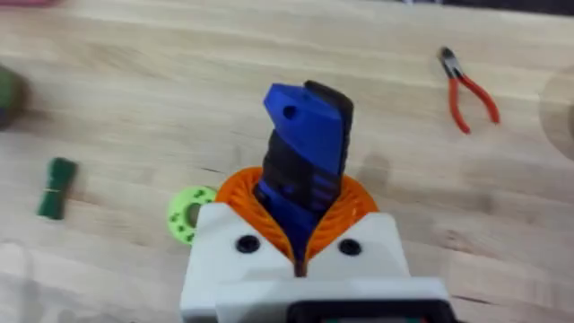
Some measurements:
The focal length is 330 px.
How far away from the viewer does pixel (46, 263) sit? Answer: About 527 mm
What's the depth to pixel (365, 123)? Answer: About 499 mm
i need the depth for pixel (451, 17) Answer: About 510 mm
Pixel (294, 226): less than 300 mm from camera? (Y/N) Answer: Y
